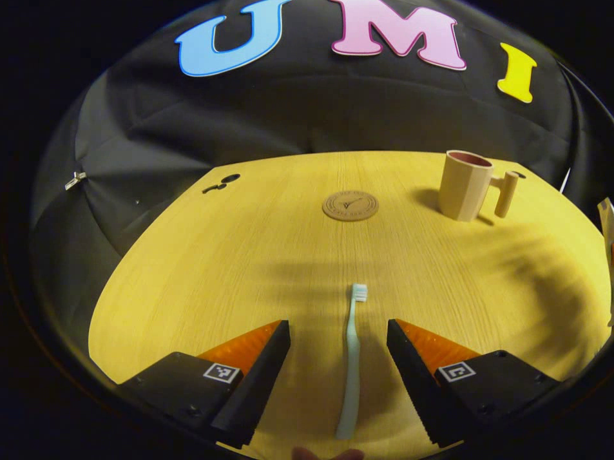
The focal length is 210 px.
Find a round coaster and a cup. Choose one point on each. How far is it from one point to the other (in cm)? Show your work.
Round coaster: pixel (351, 206), depth ≈ 32.9 cm
Cup: pixel (468, 177), depth ≈ 22.9 cm
Offset across the image ≈ 15.9 cm
Depth offset = 32.9 - 22.9 = 10.0 cm
Distance = √(offset across the image² + depth offset²) = √(15.9² + 10.0²) = 18.8 cm
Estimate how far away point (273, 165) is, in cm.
51.1
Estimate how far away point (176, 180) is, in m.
0.498
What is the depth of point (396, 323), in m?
0.135
